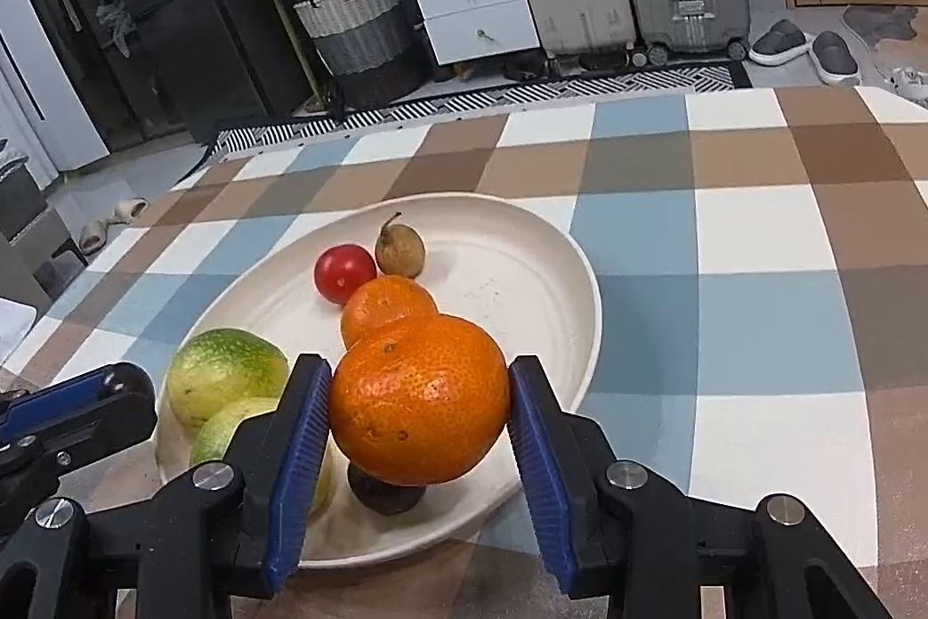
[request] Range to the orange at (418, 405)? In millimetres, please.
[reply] 102 millimetres.
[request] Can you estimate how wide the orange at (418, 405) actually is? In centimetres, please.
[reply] 3.8 centimetres.
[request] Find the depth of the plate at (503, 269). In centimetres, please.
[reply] 25.3 centimetres.
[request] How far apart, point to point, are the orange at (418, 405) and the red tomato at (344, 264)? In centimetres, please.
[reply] 16.4 centimetres.
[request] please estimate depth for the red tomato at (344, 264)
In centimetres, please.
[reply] 26.1 centimetres.
